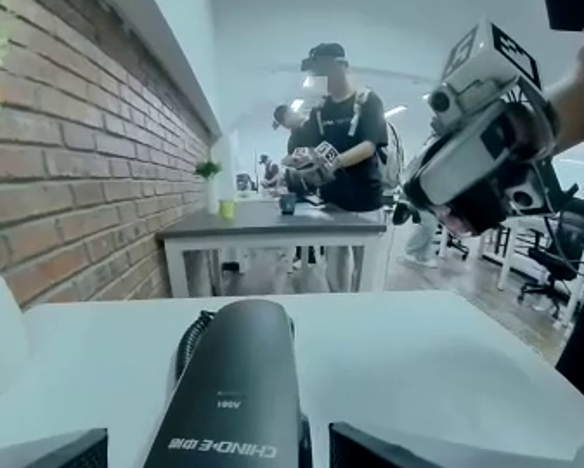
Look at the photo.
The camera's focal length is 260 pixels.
Please verify whether the lens is less than 23 centimeters from point (x=420, y=385).
Yes
I'm checking: point (x=215, y=279) further than 120 centimeters from the camera?
Yes
How distant is point (x=12, y=193) from point (x=420, y=385)?
51.7 centimeters
Of the two, point (x=12, y=193) and point (x=153, y=285), which is closest to the camera?
Point (x=12, y=193)
200 centimeters — is point (x=182, y=66) closer than that to the camera?
Yes
Depth to point (x=295, y=226), please.
89.2 centimeters
